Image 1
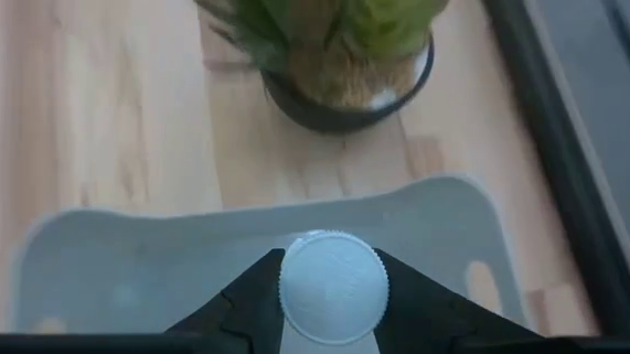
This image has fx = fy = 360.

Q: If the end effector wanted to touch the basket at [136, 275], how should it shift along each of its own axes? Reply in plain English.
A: To get to the basket at [136, 275]: 4.0 in to the left, 2.2 in down and 3.2 in forward.
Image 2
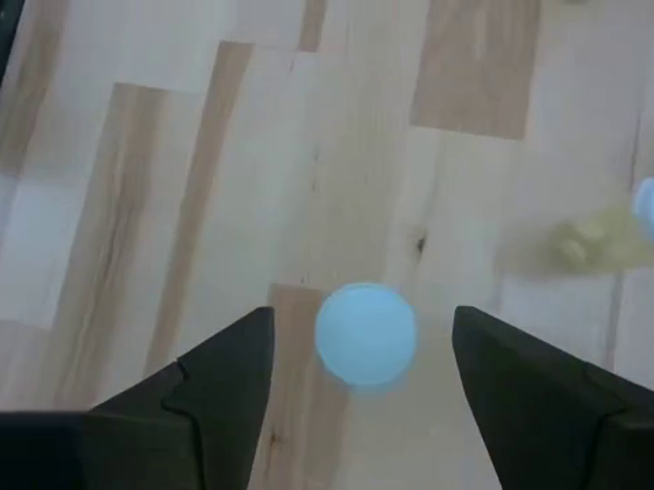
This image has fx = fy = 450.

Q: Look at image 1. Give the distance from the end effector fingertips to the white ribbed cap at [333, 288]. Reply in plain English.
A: About 1.1 in from the white ribbed cap at [333, 288].
